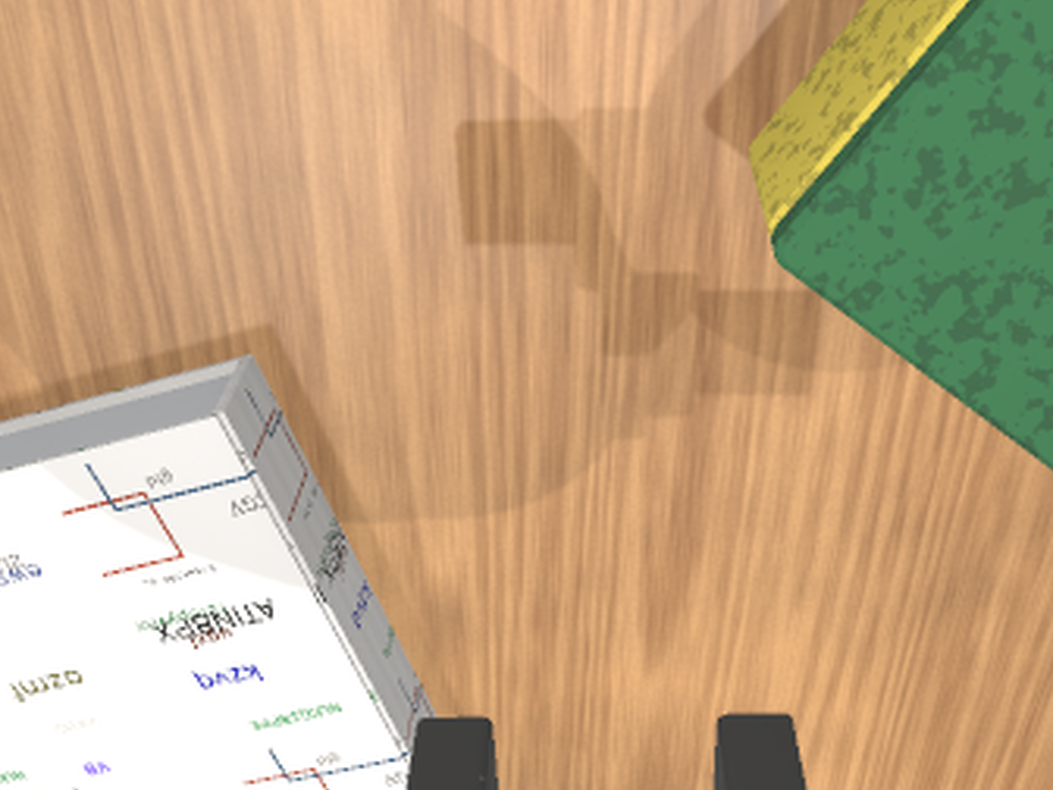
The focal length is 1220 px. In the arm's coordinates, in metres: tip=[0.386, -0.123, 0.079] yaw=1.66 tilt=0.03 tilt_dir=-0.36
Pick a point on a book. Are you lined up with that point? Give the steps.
Book: at (45, 760)
Going straight down, the gripper lands at: (607, 423)
Error right in the image ≈ -0.107 m
Error up in the image ≈ -0.061 m
Image right, in the arm's axes = (cos(yaw), sin(yaw)) = (cos(1.66), sin(1.66)) = (-0.089, 0.996)
Image up, in the arm's axes = (-sin(yaw), cos(yaw)) = (-0.996, -0.089)
Move = error right · image right + error up · image up = -0.107 · (-0.089, 0.996) + (-0.061) · (-0.996, -0.089) = (0.070, -0.101) m
New position = tip + move = (0.386, -0.123) + (0.070, -0.101) = (0.456, -0.224) m
Length of the move = √(0.070² + (-0.101)²) = 0.123 m
Lined up (within 0.02 m)? 0.123 ≥ 0.02, so no
